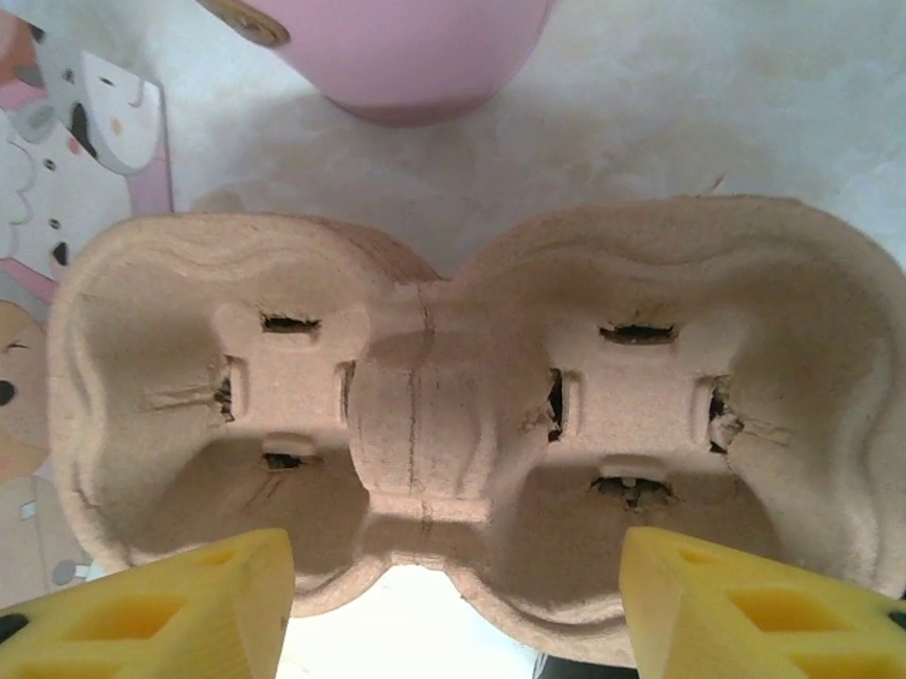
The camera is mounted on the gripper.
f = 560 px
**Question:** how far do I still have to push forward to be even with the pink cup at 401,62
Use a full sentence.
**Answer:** The fingertips would draw level with the pink cup at 401,62 after a forward move of 10.8 cm.

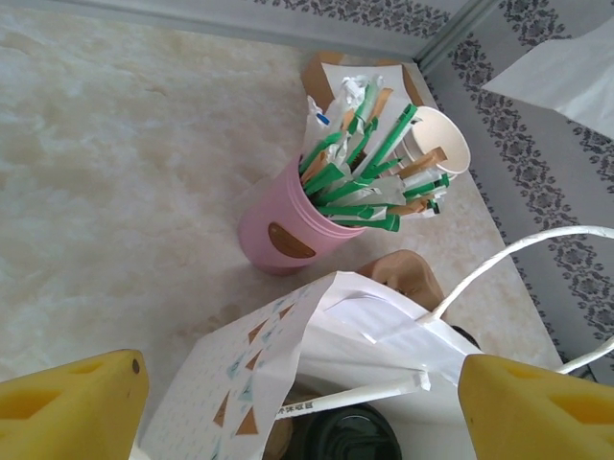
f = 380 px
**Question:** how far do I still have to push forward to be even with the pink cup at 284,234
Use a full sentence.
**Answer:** The fingertips would draw level with the pink cup at 284,234 after a forward move of 27.8 cm.

